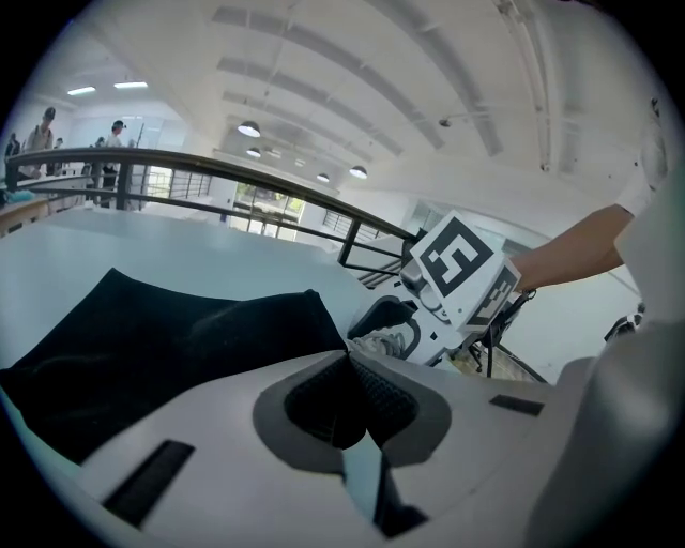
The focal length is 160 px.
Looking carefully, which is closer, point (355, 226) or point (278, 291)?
point (278, 291)

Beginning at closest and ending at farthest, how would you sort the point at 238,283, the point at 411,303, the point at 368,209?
the point at 411,303, the point at 238,283, the point at 368,209

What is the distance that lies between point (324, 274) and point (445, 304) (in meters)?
0.427

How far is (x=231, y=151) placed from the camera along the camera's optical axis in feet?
15.762

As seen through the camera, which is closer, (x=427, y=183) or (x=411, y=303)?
(x=411, y=303)

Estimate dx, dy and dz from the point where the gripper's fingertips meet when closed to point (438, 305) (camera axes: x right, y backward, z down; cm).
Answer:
(8.0, -2.9, -2.0)

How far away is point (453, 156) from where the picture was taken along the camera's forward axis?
3.431 meters

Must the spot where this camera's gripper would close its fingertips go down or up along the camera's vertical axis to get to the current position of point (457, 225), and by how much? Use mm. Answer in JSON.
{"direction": "up", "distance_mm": 92}

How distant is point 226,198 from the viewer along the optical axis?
6.058m

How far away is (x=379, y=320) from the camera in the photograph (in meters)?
0.220

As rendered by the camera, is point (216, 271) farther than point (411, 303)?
Yes

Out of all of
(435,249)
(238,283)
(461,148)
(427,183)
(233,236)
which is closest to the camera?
(435,249)

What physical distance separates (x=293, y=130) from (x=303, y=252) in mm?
6598

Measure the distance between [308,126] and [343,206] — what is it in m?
5.660

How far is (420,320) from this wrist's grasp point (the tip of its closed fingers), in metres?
0.087

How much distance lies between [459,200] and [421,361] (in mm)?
4714

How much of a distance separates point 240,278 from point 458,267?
1.233 ft

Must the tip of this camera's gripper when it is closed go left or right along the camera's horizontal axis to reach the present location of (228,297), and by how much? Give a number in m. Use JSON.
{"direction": "left", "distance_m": 0.215}

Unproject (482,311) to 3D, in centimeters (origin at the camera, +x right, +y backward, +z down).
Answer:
(11.1, -10.5, 3.3)

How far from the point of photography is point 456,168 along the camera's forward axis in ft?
11.187

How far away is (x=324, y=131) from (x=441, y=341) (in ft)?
21.673

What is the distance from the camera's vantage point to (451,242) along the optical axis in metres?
0.123

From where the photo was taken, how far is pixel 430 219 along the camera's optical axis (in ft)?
17.753

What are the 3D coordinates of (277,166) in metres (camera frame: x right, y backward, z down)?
(-2.832, -5.850, -4.412)

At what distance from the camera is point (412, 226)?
5.468 m

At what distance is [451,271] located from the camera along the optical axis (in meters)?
0.119

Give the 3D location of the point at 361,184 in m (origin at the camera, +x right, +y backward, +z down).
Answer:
(0.664, -6.132, -3.525)
